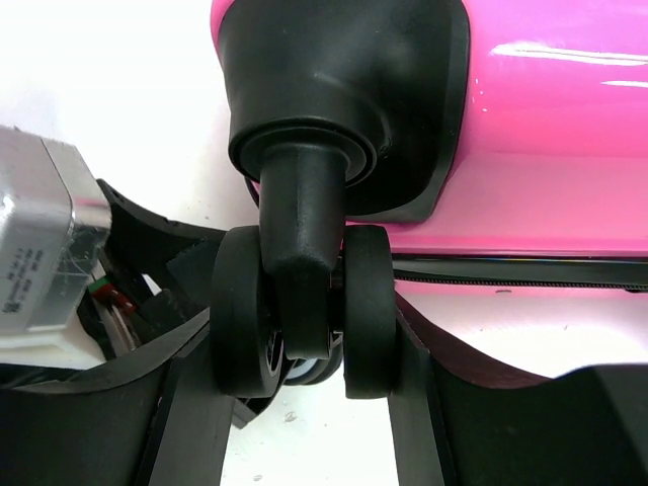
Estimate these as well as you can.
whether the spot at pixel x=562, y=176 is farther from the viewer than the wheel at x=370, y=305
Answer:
yes
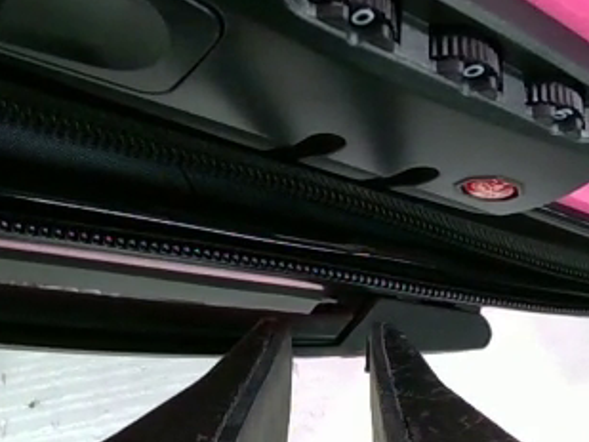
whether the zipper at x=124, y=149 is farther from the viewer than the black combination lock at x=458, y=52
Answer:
yes
